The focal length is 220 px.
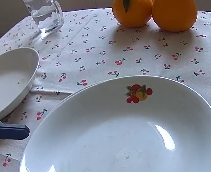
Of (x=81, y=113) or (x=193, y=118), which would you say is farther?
(x=81, y=113)

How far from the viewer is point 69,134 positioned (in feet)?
0.69

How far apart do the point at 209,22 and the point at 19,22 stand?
528mm

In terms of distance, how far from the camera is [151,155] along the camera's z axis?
0.17 metres

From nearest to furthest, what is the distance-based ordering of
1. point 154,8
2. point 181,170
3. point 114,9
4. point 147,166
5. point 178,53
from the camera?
1. point 181,170
2. point 147,166
3. point 178,53
4. point 154,8
5. point 114,9

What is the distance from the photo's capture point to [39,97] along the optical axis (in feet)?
1.05

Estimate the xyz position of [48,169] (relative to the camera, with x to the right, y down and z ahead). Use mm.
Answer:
(-54, 73, 184)

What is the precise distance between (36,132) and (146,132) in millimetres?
104

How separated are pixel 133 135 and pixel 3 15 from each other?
1.75 metres

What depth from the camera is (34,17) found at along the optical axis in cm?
47.0

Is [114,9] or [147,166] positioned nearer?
[147,166]

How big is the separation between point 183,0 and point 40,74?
26.7cm

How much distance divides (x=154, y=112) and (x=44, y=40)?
34.6 centimetres

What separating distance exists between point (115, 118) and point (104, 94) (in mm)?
27

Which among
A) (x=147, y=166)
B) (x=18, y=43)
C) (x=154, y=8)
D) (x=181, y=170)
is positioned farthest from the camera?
(x=18, y=43)

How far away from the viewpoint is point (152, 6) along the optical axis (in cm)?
38.2

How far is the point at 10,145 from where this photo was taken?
265 millimetres

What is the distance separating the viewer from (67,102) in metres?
0.22

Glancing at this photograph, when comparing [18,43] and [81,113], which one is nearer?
[81,113]

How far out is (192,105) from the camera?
0.569 ft

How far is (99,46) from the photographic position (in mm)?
386

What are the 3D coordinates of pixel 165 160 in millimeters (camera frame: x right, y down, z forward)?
(47, 58, 161)

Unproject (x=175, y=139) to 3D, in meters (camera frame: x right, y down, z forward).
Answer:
(0.059, 0.043, 0.172)
